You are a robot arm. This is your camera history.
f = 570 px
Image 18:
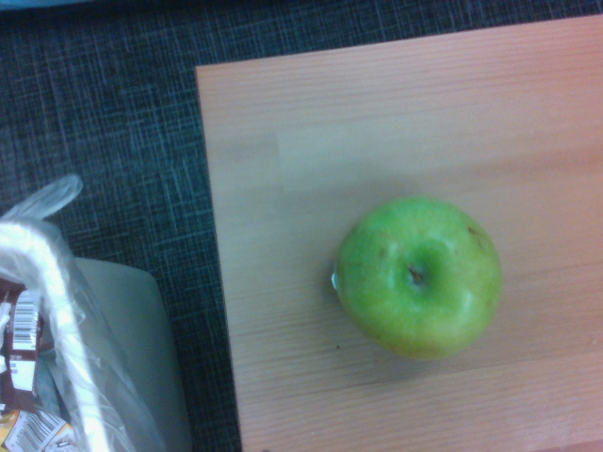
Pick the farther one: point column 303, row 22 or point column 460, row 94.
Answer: point column 303, row 22
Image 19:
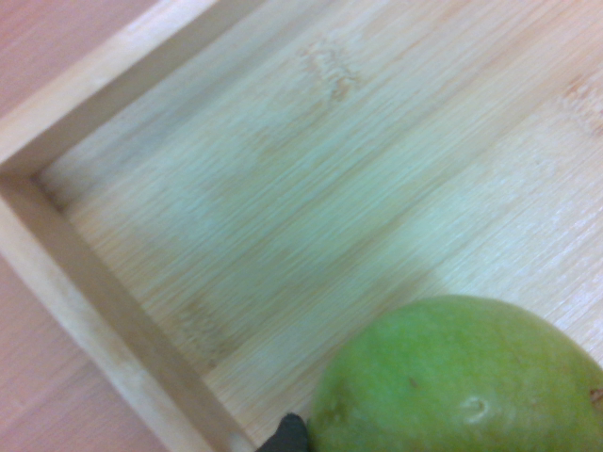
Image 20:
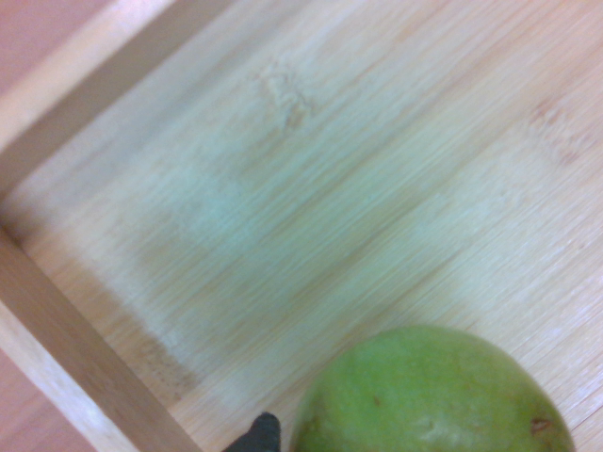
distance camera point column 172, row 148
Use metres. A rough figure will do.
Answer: 0.16
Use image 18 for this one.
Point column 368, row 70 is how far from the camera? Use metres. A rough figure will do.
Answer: 0.30
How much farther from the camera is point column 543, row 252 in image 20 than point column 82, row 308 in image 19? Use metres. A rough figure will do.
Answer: 0.04
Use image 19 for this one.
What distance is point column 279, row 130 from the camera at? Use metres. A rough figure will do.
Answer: 0.16
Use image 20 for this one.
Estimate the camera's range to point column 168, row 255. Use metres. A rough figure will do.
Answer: 0.16
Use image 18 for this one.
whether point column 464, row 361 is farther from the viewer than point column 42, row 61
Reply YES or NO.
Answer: NO
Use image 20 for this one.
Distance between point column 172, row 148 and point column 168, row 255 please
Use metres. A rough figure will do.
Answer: 0.03
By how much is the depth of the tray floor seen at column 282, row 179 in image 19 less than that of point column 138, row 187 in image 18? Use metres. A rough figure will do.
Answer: 0.54
